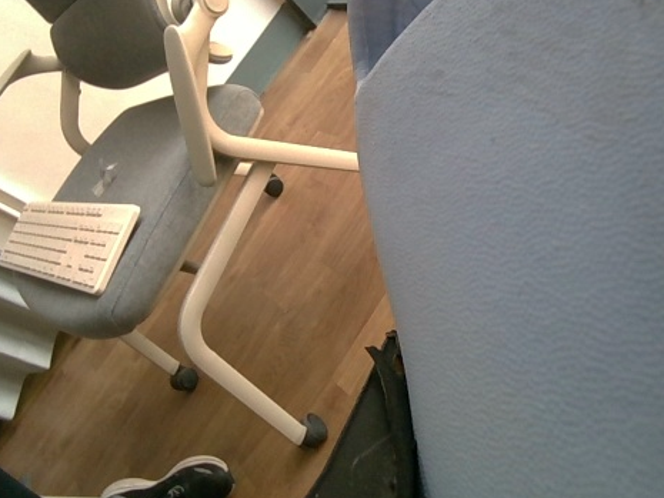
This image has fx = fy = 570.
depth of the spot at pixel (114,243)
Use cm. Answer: ~76.2 cm.
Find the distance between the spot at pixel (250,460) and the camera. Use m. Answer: ~1.051 m.
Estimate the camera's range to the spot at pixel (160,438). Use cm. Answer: ~124.4 cm.
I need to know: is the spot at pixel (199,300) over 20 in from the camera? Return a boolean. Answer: True
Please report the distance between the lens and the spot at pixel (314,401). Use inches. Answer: ~40.5 in.
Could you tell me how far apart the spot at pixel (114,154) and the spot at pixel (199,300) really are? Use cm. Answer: ~31.7 cm.
